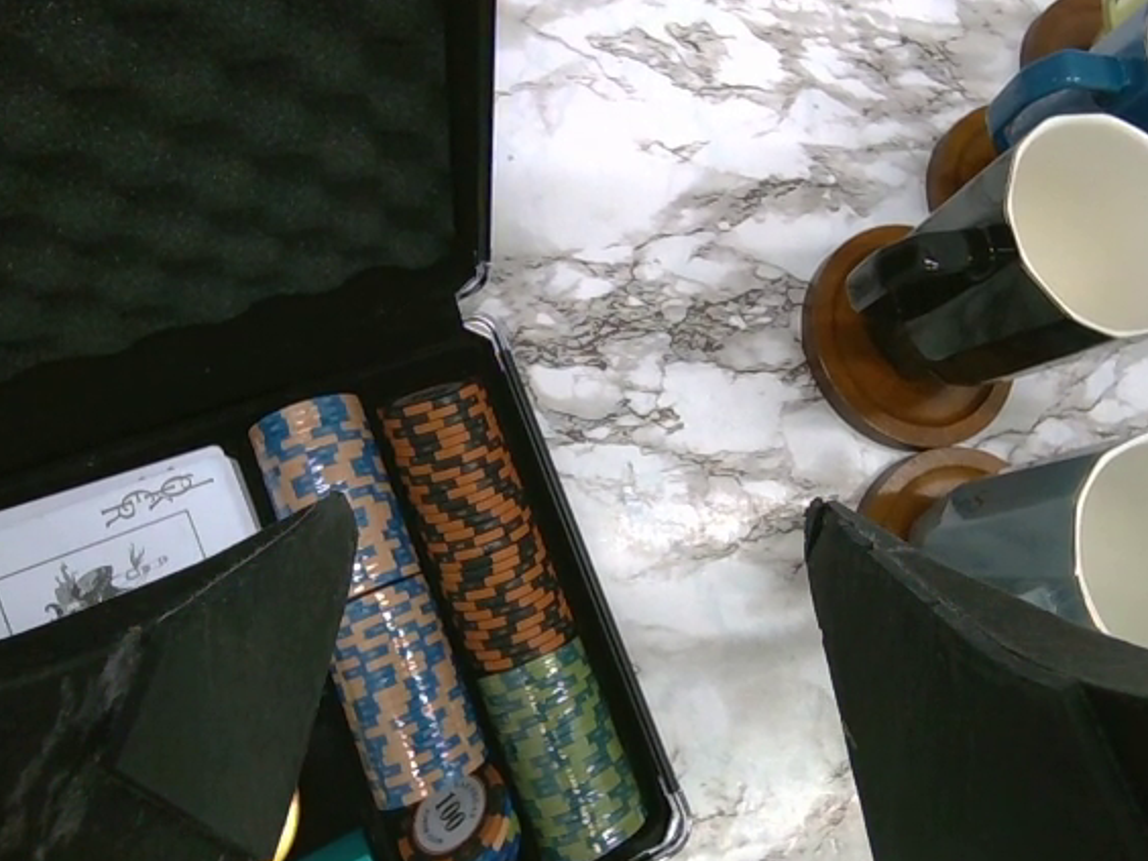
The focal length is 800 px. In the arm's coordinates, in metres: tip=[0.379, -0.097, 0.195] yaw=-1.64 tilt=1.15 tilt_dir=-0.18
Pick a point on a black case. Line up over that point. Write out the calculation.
Black case: pixel (224, 125)
Spot straight below the gripper: (496, 573)
Offset right in the image ≈ -0.084 m
Offset up in the image ≈ 0.106 m
Image right, in the arm's axes = (cos(yaw), sin(yaw)) = (cos(-1.64), sin(-1.64)) = (-0.069, -0.998)
Image up, in the arm's axes = (-sin(yaw), cos(yaw)) = (0.998, -0.069)
Move = offset right × image right + offset up × image up = -0.084 × (-0.069, -0.998) + 0.106 × (0.998, -0.069) = (0.112, 0.077) m
New position = tip + move = (0.379, -0.097) + (0.112, 0.077) = (0.491, -0.020) m
Length of the move = √(0.112² + 0.077²) = 0.136 m
Lined up before moving (within 0.02 m)? 0.136 ≥ 0.02, so no
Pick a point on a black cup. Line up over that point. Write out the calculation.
Black cup: pixel (1069, 249)
Spot straight below the gripper: (496, 573)
Offset right in the image ≈ 0.185 m
Offset up in the image ≈ 0.108 m
Image right, in the arm's axes = (cos(yaw), sin(yaw)) = (cos(-1.64), sin(-1.64)) = (-0.069, -0.998)
Image up, in the arm's axes = (-sin(yaw), cos(yaw)) = (0.998, -0.069)
Move = offset right × image right + offset up × image up = 0.185 × (-0.069, -0.998) + 0.108 × (0.998, -0.069) = (0.095, -0.192) m
New position = tip + move = (0.379, -0.097) + (0.095, -0.192) = (0.474, -0.289) m
Length of the move = √(0.095² + (-0.192)²) = 0.214 m
Lined up before moving (within 0.02 m)? 0.214 ≥ 0.02, so no
